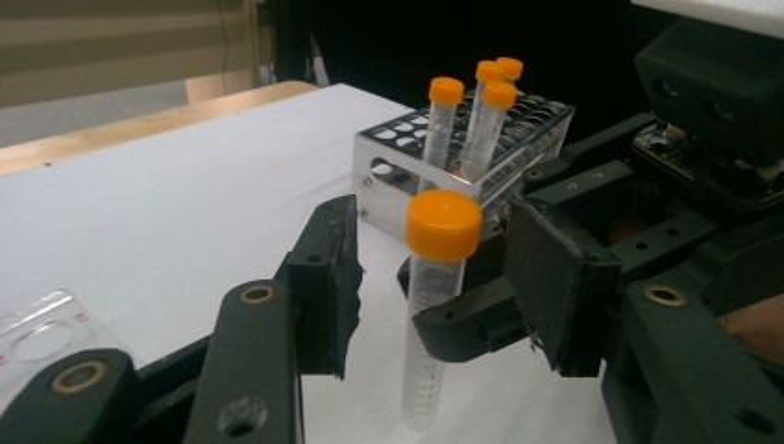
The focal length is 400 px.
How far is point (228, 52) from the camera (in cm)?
163.9
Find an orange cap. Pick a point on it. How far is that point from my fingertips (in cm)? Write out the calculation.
Where the fingertips would meet: at (427, 229), depth ≈ 11.2 cm
Orange cap: at (444, 213), depth ≈ 11.2 cm
Ahead = object depth − fingertip depth = 11.2 − 11.2 = 0.0 cm
Right of the fingertips ≈ 0.5 cm
Down from the fingertips ≈ -0.4 cm
Distance = √(ahead² + right² + down²) = √(0.0² + 0.5² + (-0.4)²) = 0.6 cm
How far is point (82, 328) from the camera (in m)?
0.147
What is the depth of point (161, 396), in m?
0.066
